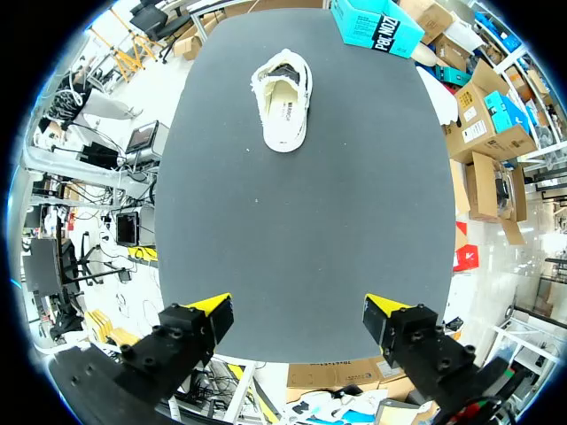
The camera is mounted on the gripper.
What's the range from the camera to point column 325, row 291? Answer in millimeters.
325 millimeters
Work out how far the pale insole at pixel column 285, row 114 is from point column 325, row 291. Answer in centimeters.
34.1 centimeters
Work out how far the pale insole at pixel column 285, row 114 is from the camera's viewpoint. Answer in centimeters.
30.9 centimeters
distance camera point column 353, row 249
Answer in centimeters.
32.5 centimeters
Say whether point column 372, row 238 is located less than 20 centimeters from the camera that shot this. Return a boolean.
false
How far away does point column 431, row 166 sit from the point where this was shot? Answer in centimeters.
32.5 centimeters
